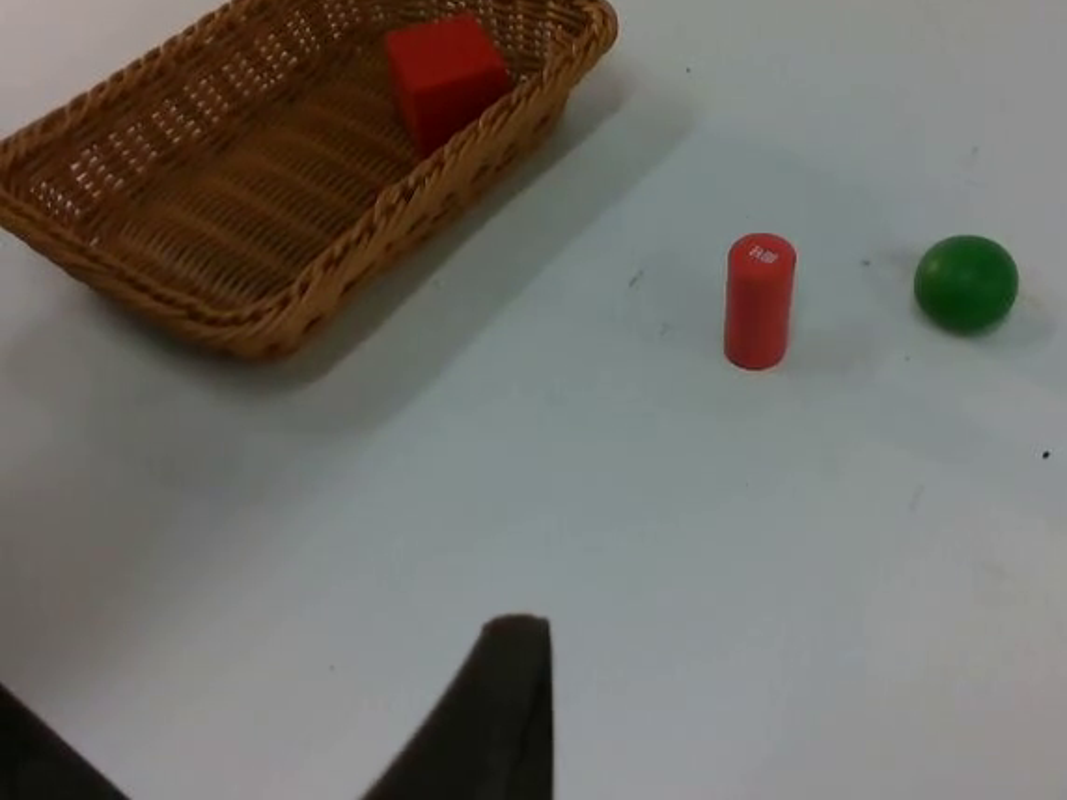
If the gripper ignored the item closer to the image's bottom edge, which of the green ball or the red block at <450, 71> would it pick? The red block
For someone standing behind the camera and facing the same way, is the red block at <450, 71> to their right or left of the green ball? Left
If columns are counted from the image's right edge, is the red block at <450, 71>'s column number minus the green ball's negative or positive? Positive
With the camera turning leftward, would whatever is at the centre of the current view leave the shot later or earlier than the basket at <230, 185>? Earlier
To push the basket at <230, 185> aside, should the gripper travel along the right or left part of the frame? Left
